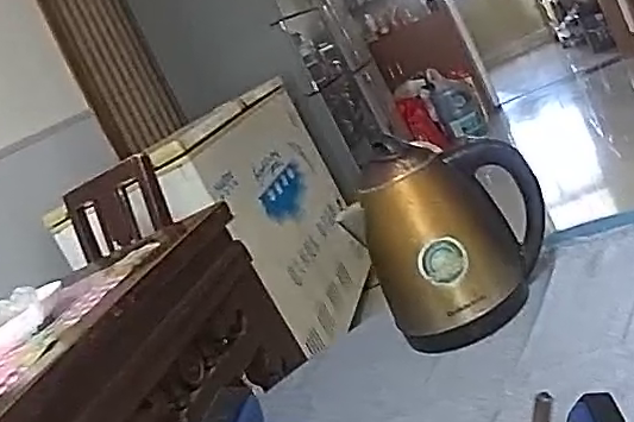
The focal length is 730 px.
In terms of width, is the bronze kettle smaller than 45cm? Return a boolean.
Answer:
True
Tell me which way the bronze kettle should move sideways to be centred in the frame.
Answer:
left
